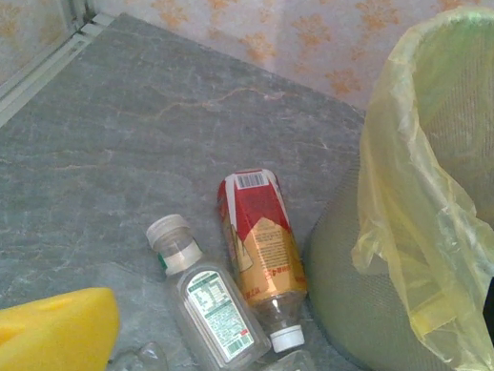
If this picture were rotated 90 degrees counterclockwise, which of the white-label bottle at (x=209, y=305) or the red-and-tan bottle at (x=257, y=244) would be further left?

The red-and-tan bottle

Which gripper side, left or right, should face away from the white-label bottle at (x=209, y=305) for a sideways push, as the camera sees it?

Right

